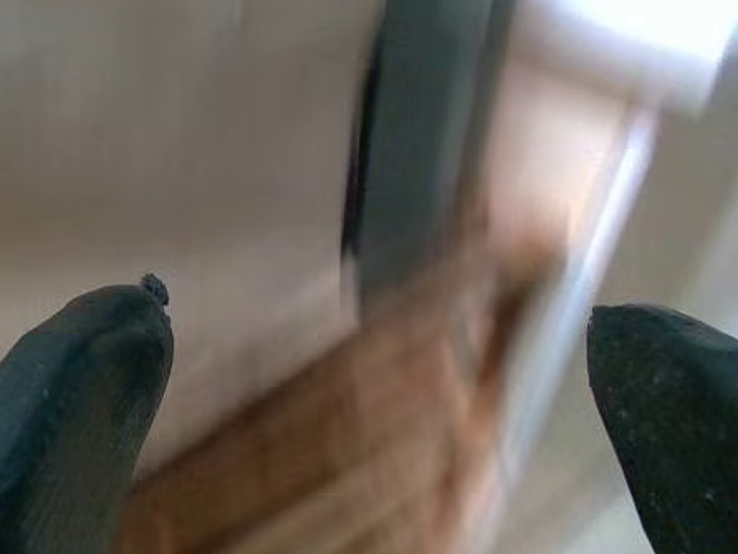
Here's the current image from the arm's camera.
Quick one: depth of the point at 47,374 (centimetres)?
6.7 centimetres
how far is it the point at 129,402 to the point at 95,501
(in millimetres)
13 millimetres
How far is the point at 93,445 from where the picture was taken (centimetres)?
7.1 centimetres
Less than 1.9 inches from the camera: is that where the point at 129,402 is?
no
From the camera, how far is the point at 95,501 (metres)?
0.073 metres
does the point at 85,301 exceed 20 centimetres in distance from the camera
no
